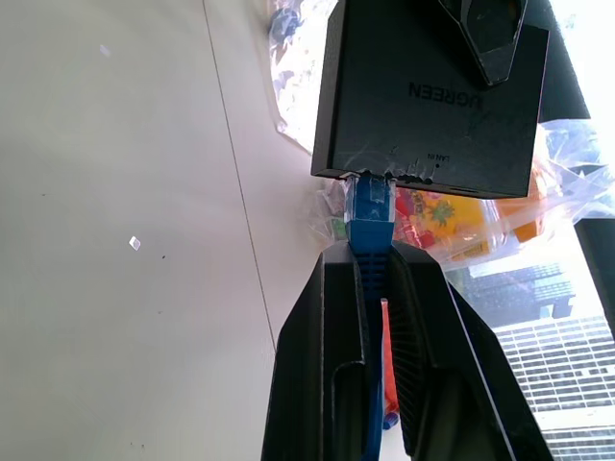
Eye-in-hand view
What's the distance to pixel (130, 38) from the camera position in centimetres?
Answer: 23.1 cm
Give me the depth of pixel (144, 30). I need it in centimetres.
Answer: 24.8 cm
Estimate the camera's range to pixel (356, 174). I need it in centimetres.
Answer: 8.9 cm
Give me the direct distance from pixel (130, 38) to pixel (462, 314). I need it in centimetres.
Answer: 25.0 cm
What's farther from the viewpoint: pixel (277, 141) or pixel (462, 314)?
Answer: pixel (277, 141)
